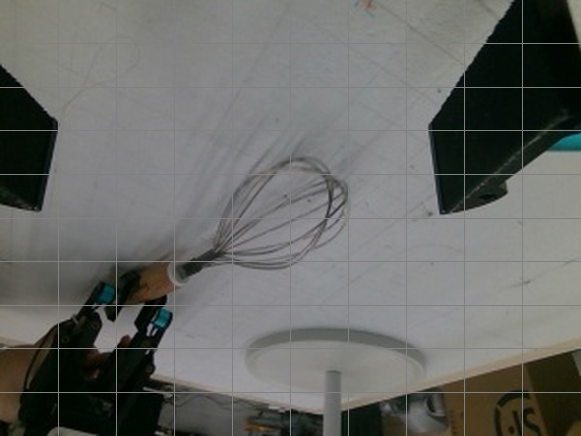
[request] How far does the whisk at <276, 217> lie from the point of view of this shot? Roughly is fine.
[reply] Approx. 26 centimetres.
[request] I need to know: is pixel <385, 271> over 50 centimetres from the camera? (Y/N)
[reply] N.
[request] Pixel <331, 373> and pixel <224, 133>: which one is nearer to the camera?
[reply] Pixel <224, 133>.
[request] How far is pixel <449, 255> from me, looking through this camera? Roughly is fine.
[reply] Approx. 28 centimetres.
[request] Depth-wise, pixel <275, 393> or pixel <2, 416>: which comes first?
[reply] Pixel <2, 416>.
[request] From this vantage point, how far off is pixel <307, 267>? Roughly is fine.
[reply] Approx. 31 centimetres.
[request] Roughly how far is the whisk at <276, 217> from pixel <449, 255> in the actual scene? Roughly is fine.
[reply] Approx. 12 centimetres.
